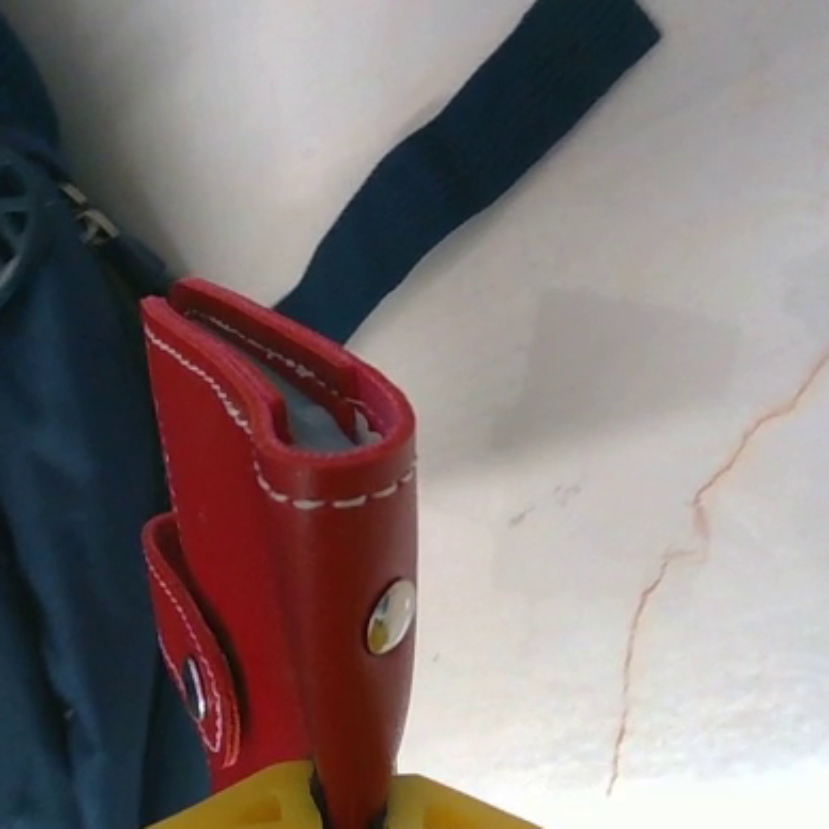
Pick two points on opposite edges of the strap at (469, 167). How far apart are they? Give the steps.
Physical span: about 2.3 cm
Opposite edges: (426, 126), (498, 196)
Span in pixels = sqrt((498 - 426)^2 + (196 - 126)^2) = 100 px
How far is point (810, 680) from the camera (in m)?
0.18
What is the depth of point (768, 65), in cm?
15.9
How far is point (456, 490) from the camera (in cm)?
21.1
